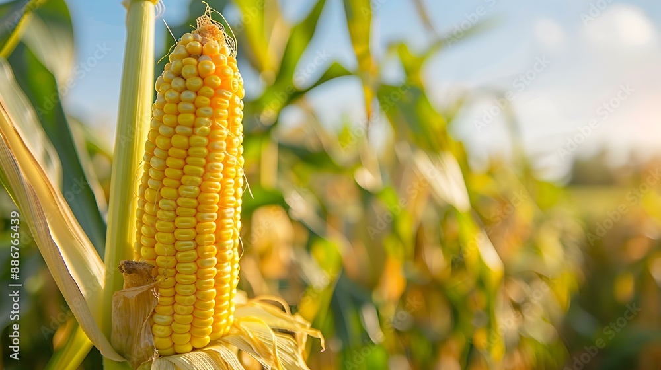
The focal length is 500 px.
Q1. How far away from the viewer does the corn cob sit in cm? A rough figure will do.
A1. 26 cm

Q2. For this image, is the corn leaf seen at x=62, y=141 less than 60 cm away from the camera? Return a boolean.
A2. true

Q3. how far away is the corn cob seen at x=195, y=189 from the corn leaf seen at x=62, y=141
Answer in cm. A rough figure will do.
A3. 13 cm

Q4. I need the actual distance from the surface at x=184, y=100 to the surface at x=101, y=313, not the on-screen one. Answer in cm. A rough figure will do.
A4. 13 cm

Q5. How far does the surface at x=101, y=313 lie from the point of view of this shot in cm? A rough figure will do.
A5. 28 cm

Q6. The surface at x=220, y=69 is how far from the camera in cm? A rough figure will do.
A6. 26 cm

